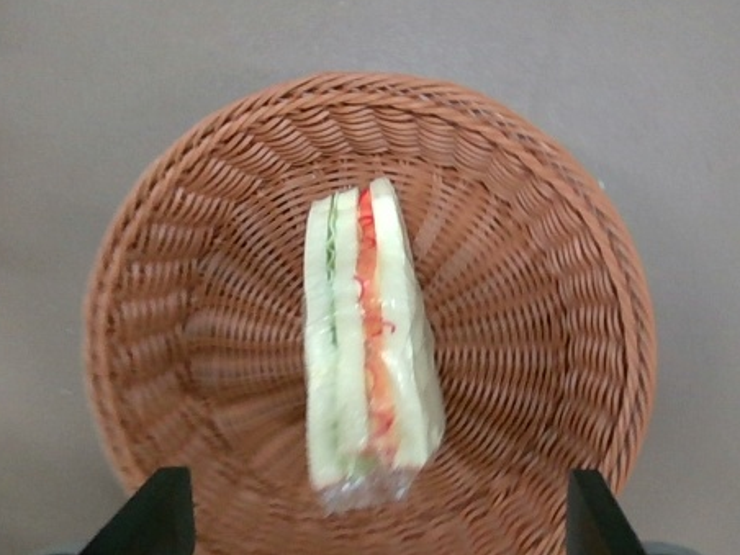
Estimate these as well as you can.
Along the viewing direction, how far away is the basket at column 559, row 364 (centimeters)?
about 35.3 cm
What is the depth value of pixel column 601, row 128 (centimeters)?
about 34.1 cm
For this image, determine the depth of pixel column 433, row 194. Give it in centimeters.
about 34.5 cm
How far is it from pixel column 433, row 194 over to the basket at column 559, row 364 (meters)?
about 0.120 m
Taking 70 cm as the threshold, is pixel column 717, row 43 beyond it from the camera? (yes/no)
no
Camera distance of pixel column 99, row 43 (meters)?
about 0.365 m
